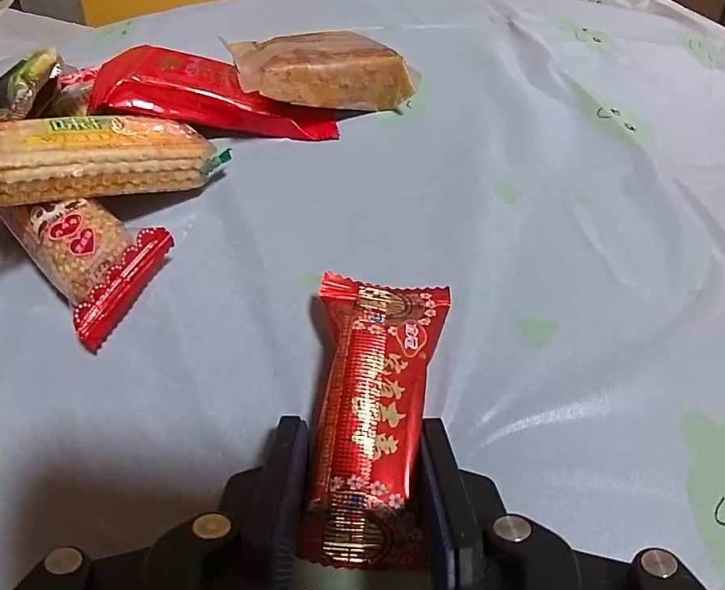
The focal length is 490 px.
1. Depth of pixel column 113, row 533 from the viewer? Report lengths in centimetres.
10.4 cm
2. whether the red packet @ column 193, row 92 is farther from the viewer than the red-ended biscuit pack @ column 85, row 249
Yes
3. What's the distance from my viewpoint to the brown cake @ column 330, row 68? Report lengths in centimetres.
20.3 cm
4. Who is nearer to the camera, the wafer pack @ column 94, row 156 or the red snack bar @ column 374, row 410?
The red snack bar
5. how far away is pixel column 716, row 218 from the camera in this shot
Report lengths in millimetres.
182 mm
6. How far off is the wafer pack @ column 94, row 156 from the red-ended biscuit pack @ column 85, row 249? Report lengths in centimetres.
3.5 cm
